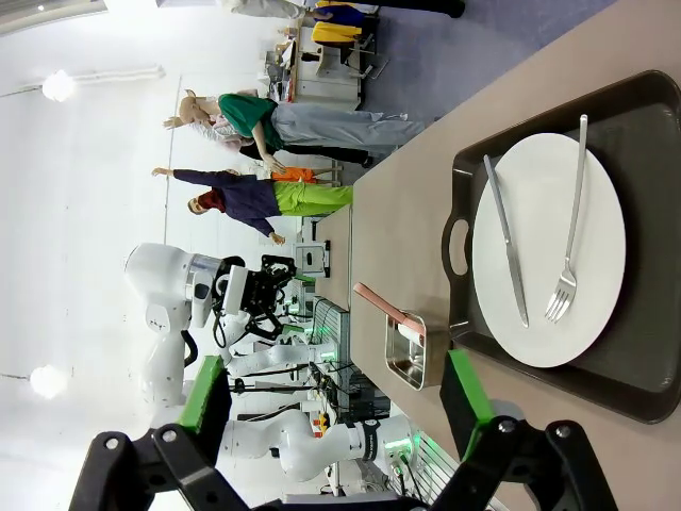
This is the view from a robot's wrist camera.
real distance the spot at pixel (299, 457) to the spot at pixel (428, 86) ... 8.0 ft
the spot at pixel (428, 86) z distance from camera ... 8.1 ft
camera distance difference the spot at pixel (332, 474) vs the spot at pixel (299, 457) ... 4.2 ft
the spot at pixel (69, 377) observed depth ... 12.7 ft
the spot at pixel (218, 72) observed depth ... 14.9 ft
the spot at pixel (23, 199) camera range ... 12.2 ft
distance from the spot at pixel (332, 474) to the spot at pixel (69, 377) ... 12.3 ft
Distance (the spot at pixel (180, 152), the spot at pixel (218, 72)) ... 4.0 ft
